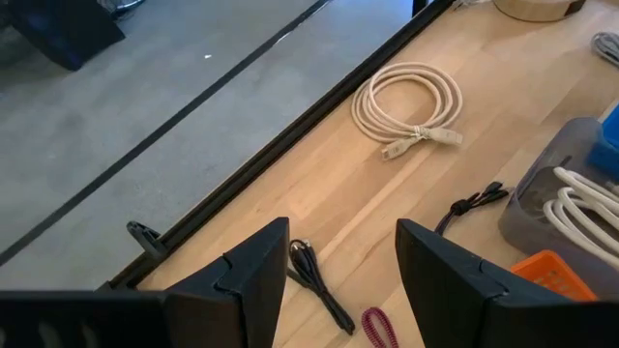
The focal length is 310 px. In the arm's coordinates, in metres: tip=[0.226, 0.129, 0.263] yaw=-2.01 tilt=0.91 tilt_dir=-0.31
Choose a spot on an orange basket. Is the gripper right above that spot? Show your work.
Orange basket: at (545, 270)
Spot straight below the gripper: (362, 324)
Error right in the picture ≈ 0.175 m
Error up in the picture ≈ 0.037 m
Picture right, in the arm's axes = (cos(yaw), sin(yaw)) = (cos(-2.01), sin(-2.01)) = (-0.425, -0.905)
Picture up, in the arm's axes = (-sin(yaw), cos(yaw)) = (0.905, -0.425)
Move = error right × picture right + error up × picture up = 0.175 × (-0.425, -0.905) + 0.037 × (0.905, -0.425) = (-0.041, -0.174) m
Target = tip + move = (0.226, 0.129) + (-0.041, -0.174) = (0.185, -0.045) m
Length of the move = √((-0.041)² + (-0.174)²) = 0.179 m
Lined up (within 0.02 m)? 0.179 ≥ 0.02, so no
